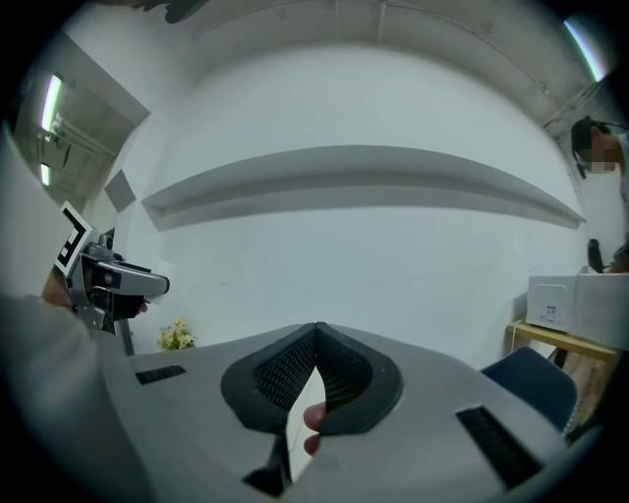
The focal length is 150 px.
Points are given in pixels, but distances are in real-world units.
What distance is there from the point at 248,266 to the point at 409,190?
728 mm

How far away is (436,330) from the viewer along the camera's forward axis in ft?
1.490

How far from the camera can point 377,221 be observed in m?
0.529

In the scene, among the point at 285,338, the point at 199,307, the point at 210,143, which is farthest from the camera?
the point at 199,307

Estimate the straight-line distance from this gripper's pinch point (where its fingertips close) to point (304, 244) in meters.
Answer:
0.450

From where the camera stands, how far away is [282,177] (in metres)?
0.574

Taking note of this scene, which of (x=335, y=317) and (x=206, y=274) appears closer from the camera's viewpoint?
(x=335, y=317)

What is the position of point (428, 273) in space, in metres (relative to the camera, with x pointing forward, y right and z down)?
(0.486, 0.429, 0.085)

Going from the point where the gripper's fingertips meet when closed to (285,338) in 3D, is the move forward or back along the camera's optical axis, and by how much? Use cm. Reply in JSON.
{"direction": "back", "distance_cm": 2.5}

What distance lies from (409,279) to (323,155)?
0.537 metres

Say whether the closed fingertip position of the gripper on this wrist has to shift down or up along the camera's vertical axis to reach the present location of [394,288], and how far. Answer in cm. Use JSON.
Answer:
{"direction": "down", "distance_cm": 8.2}

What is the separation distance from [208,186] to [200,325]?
650 millimetres

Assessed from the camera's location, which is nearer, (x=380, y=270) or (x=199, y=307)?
(x=380, y=270)

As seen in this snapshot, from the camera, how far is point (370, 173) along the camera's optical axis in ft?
1.809

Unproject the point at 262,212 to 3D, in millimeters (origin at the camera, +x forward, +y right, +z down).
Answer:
(580, -216, -159)

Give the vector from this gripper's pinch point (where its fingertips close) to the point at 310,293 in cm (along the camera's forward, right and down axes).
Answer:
(41.8, -1.3, 9.9)

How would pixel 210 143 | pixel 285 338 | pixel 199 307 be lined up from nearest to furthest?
pixel 285 338 < pixel 210 143 < pixel 199 307

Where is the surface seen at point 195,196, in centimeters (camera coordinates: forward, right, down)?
(62.7, -63.0, -28.5)

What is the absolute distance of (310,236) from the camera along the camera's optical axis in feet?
1.800

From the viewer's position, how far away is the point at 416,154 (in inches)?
16.16

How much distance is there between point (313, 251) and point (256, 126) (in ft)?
1.799

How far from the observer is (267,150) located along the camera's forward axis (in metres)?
0.433

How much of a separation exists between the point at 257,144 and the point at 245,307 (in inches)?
24.40

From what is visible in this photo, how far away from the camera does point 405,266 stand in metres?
0.499

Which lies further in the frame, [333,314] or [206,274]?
[206,274]

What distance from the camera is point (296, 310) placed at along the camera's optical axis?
52.3 cm

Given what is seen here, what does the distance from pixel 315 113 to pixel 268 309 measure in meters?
0.770
